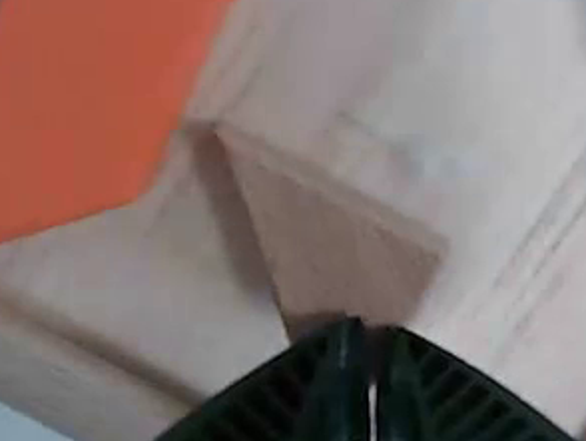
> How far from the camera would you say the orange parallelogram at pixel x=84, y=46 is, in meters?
Around 0.122 m
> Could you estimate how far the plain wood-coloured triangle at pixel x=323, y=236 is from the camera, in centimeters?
Around 12.8 cm
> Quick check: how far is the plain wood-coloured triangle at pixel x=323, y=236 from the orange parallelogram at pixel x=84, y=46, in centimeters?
Around 4.1 cm
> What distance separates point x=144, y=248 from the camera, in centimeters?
Around 13.7 cm
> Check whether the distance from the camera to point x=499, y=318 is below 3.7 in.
No
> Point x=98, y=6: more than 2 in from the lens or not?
Yes
